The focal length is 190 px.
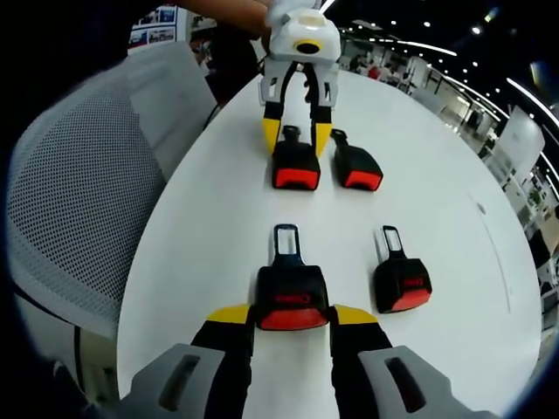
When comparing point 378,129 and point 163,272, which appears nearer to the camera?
point 163,272

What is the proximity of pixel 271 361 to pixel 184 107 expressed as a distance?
0.42 metres

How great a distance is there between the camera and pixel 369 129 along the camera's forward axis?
0.35 metres

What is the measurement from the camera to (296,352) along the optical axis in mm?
113

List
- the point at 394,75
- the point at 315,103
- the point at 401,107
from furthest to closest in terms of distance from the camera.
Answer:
1. the point at 394,75
2. the point at 401,107
3. the point at 315,103

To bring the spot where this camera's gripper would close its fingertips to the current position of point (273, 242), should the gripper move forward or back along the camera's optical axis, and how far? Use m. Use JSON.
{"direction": "forward", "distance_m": 0.043}

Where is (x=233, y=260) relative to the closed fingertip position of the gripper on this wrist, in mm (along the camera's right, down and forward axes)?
(-49, -23, 28)

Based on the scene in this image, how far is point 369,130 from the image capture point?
1.130ft

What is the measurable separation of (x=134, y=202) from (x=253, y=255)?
221 mm

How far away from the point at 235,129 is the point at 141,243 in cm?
23.1

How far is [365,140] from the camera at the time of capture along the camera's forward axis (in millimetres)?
312

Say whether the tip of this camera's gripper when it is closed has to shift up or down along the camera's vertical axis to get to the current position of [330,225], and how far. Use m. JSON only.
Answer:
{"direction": "up", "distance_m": 0.052}

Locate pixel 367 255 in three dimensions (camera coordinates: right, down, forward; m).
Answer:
(0.081, 0.039, 0.169)

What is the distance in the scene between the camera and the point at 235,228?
17.3cm

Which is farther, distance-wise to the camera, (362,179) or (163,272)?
(362,179)

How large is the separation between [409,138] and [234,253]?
48.4 centimetres

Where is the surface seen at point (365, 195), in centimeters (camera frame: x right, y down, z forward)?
(10.0, -2.7, 21.8)

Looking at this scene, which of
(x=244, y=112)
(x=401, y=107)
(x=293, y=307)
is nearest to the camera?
(x=293, y=307)

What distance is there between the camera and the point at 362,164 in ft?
0.68

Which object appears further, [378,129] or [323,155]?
[378,129]

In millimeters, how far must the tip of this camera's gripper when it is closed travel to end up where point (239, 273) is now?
50

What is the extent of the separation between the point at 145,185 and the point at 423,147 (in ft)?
2.02

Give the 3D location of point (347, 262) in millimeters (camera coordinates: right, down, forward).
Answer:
(57, 43, 163)

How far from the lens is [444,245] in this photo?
18.4cm

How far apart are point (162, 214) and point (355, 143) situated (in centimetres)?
31.5

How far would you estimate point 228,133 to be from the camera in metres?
0.27

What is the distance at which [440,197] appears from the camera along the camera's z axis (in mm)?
244
